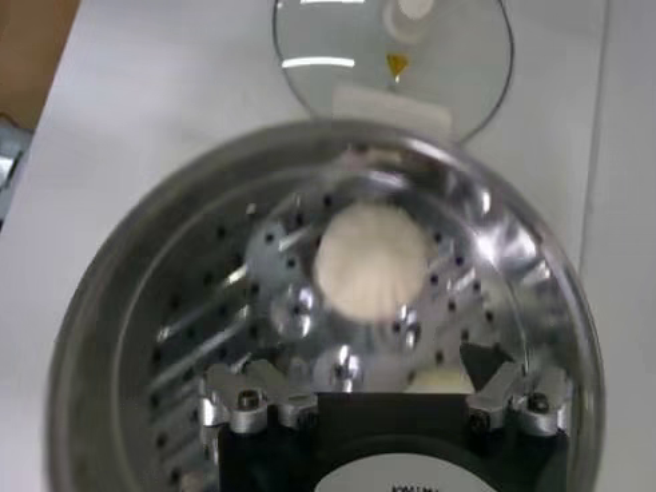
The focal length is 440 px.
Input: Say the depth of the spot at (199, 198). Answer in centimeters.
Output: It's roughly 27.3 centimeters from the lens.
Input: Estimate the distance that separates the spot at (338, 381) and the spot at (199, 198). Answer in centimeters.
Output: I get 15.0 centimeters.
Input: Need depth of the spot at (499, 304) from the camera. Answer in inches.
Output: Approximately 12.3 inches.
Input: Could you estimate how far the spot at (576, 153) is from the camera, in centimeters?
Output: I'd estimate 51.5 centimeters.
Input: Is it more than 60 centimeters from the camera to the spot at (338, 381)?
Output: no
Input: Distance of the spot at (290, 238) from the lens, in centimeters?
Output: Roughly 31.0 centimeters.
